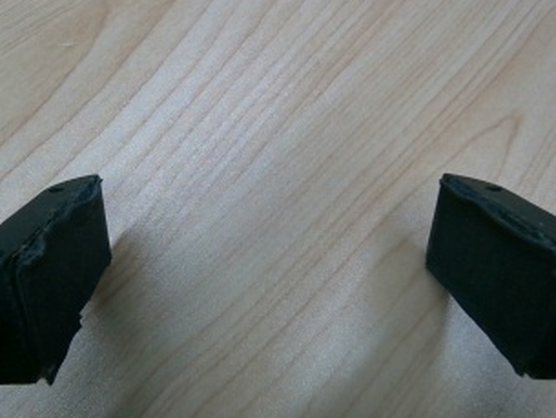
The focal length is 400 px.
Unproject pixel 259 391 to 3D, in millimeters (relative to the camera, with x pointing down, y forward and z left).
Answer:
(42, 90, 4)

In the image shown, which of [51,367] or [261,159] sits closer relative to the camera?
[51,367]

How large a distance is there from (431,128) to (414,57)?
28mm

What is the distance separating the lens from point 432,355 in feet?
0.319

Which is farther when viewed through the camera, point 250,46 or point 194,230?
point 250,46

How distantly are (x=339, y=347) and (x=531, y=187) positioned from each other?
0.072 m

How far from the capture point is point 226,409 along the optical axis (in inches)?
3.45

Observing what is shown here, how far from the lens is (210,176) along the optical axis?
11.0 centimetres

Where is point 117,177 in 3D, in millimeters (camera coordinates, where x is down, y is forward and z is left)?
(-9, 107, 45)

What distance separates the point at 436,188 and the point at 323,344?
54mm

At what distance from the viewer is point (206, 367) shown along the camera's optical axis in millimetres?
91

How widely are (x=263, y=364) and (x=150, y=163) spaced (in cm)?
6.1

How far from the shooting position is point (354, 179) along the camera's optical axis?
0.373 ft

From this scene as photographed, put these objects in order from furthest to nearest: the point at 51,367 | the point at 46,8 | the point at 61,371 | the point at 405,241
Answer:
the point at 46,8, the point at 405,241, the point at 61,371, the point at 51,367

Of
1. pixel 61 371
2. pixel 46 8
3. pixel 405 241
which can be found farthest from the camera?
pixel 46 8

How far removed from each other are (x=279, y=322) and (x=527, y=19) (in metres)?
0.136

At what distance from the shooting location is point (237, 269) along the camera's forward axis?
10.1 centimetres

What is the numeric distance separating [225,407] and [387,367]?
0.127 feet

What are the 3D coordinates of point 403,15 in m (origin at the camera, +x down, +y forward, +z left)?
(-0.067, 0.141, -0.043)

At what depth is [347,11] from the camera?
0.457ft

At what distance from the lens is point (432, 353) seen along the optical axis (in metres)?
0.098

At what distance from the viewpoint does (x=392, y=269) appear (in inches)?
4.12

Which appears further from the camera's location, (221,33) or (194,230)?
(221,33)
